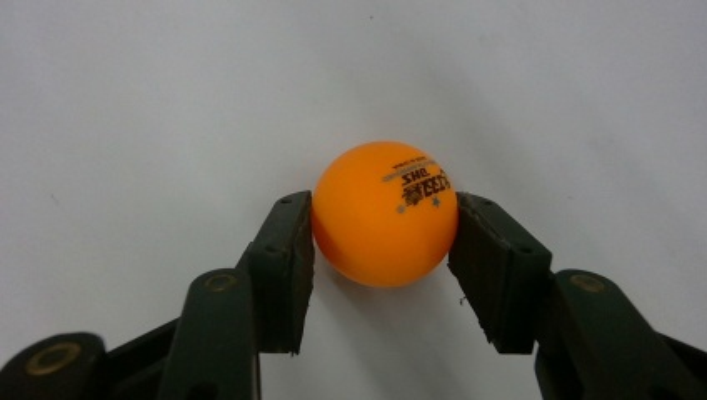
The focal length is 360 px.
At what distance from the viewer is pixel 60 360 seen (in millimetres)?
50

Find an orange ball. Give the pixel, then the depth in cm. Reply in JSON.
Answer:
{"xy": [384, 210], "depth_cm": 7.0}

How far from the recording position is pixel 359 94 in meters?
0.129

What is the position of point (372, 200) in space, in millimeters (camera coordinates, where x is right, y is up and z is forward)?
(4, 0, 71)

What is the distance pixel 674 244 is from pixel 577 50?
0.079m

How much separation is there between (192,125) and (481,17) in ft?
0.366

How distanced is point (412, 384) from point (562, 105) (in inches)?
4.44

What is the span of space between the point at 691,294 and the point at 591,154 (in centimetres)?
6.1

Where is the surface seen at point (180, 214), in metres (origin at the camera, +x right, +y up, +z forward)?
(-0.058, -0.005, 0.122)

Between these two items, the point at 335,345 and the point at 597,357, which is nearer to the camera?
the point at 597,357

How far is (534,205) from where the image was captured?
0.423 feet

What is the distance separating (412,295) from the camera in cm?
12.4

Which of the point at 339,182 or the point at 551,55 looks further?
the point at 551,55

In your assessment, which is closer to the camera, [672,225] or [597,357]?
[597,357]

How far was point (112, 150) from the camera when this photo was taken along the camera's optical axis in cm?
12.2

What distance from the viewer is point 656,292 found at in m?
0.129

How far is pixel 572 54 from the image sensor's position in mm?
134

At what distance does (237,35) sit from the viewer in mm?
128

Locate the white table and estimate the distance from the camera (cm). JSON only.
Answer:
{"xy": [169, 100], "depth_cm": 12.5}
